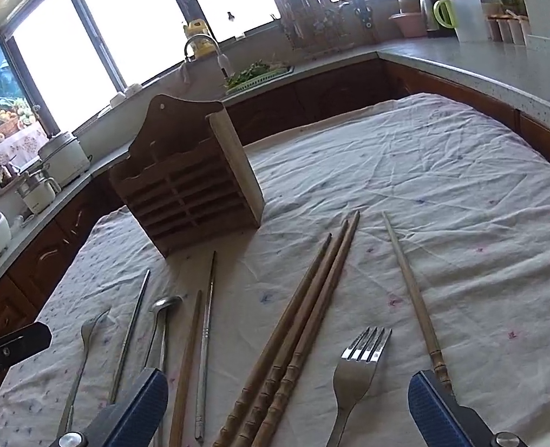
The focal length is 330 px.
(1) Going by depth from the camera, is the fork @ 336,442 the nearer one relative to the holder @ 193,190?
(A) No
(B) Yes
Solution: (B)
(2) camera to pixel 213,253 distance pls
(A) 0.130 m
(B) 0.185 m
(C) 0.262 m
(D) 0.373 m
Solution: (D)
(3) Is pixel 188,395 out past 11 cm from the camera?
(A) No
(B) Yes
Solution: (B)
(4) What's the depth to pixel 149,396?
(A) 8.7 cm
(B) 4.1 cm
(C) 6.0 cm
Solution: (A)
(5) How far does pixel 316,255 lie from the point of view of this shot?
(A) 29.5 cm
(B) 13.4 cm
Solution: (A)
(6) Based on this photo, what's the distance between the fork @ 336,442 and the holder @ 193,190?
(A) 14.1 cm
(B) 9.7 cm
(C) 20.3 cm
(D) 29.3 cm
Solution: (D)
